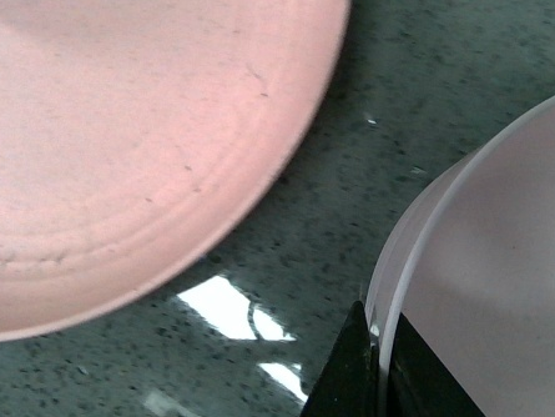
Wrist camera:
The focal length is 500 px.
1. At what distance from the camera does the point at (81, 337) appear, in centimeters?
Roughly 16.9 centimeters from the viewpoint.
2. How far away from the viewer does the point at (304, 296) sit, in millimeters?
Somewhere near 159 millimeters.
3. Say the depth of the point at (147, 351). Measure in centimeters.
16.5 centimeters or so.
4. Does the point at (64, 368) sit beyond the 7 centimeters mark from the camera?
yes
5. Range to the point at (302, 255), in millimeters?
Depth: 160 millimeters.
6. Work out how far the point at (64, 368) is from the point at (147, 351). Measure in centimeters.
2.9 centimeters or so.
